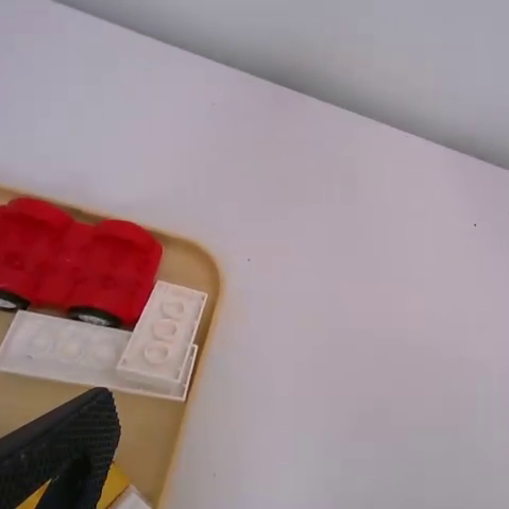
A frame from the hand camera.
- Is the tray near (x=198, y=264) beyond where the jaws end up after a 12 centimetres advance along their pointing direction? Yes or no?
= yes
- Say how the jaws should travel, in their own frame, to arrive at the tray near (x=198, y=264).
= left: 7.8 centimetres, down: 5.1 centimetres and forward: 17.5 centimetres
